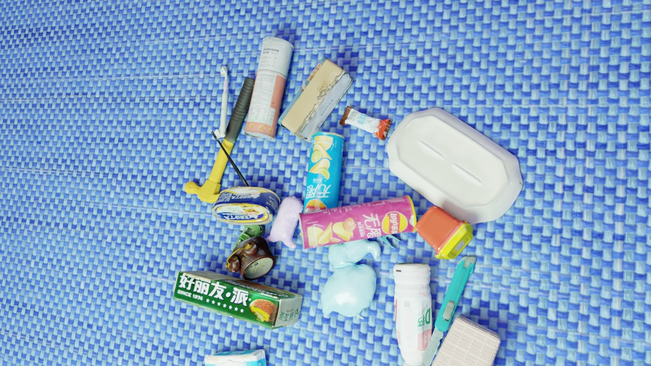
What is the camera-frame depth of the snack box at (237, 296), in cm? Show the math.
Edge pixels: (175, 282), (299, 315)
Real size across the view ~ 26.0 cm
Apparent size = sqrt((299 - 175)**2 + (315 - 282)**2) = 128 px
Focal length ~ 470 px
Distance = focal length * real size / apparent size = 470 * 26.0 / 128 = 95.5 cm
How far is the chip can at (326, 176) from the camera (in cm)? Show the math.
Edge pixels: (327, 132), (319, 210)
Real size across the view ~ 15.9 cm
Apparent size = sqrt((327 - 319)**2 + (210 - 132)**2) = 78 px
Distance = focal length * real size / apparent size = 470 * 15.9 / 78 = 95.8 cm
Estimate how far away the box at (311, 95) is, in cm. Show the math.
Edge pixels: (339, 65), (292, 132)
Real size across the view ~ 17.0 cm
Apparent size = sqrt((339 - 292)**2 + (132 - 65)**2) = 82 px
Distance = focal length * real size / apparent size = 470 * 17.0 / 82 = 97.4 cm
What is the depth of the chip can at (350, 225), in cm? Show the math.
Edge pixels: (301, 230), (415, 212)
Real size across the view ~ 21.5 cm
Apparent size = sqrt((415 - 301)**2 + (230 - 212)**2) = 115 px
Distance = focal length * real size / apparent size = 470 * 21.5 / 115 = 87.9 cm
